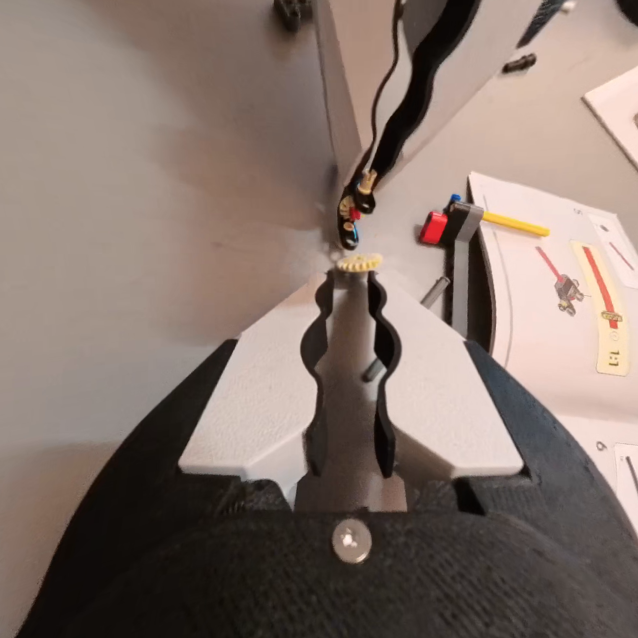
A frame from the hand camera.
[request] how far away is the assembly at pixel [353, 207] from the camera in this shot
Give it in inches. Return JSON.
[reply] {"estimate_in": 5.5}
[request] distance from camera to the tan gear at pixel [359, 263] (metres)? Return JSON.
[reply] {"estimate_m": 0.149}
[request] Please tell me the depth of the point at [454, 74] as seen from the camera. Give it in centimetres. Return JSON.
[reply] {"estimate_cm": 9.7}
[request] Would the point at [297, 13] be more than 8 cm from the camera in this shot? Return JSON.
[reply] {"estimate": true}
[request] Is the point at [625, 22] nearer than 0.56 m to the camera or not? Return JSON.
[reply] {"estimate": true}
